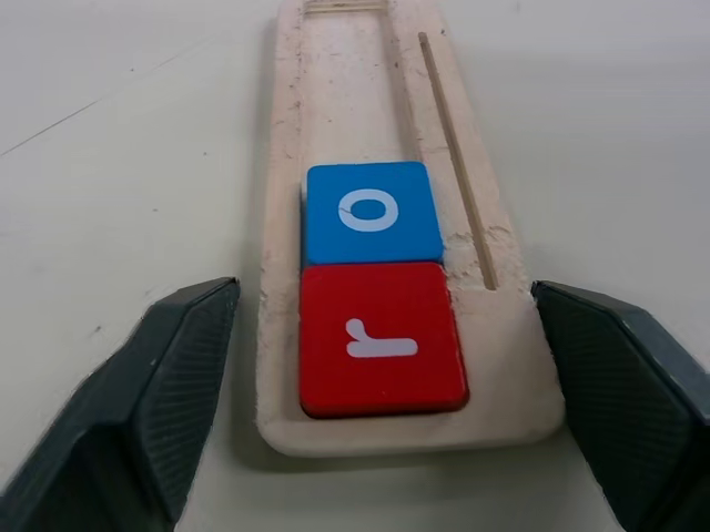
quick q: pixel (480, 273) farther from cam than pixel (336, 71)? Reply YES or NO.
NO
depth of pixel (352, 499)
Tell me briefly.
Somewhere near 8.7 cm.
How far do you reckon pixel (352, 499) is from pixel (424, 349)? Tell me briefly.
~3.3 cm
